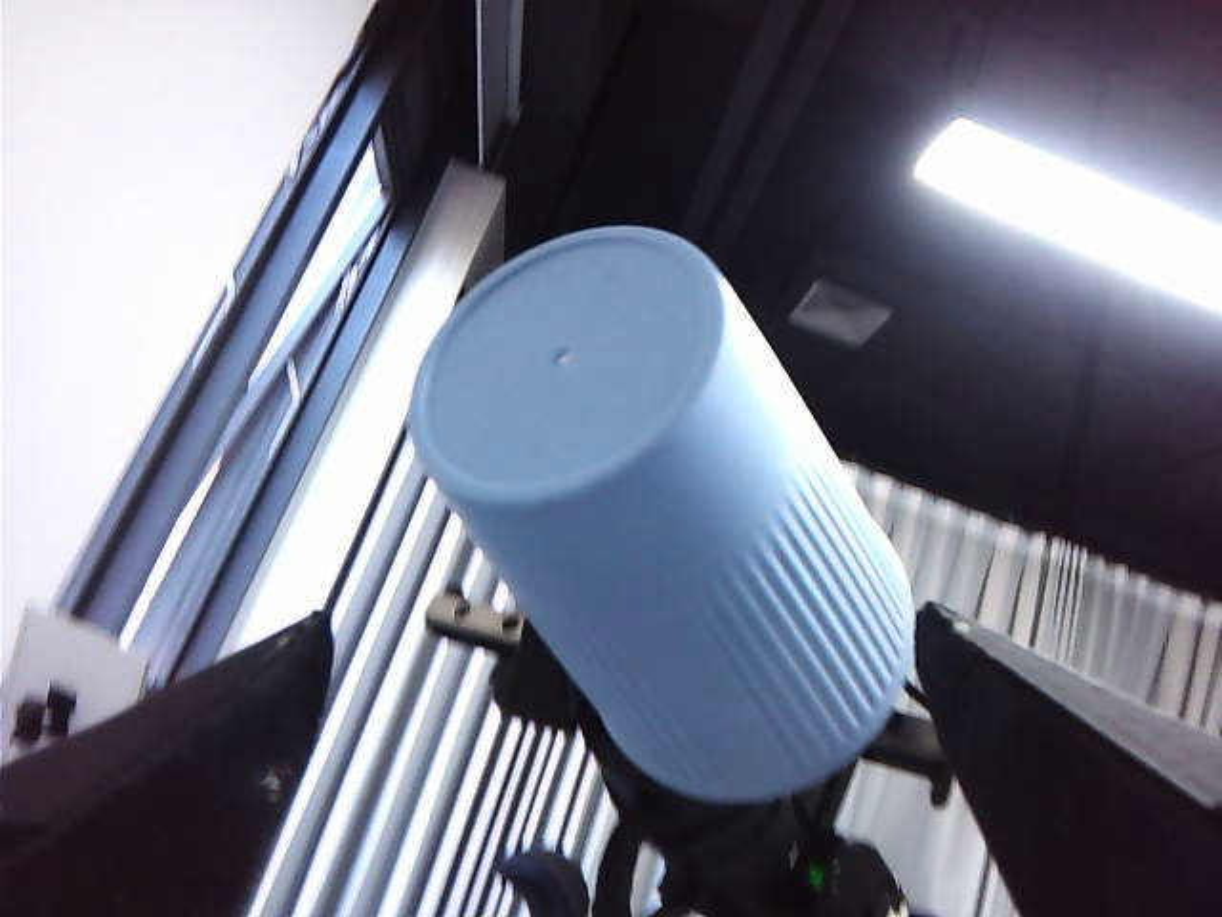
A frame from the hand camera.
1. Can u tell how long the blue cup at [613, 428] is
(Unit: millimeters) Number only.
138
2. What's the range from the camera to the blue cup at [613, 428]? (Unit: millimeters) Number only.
164
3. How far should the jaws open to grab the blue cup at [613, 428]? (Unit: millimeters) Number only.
75
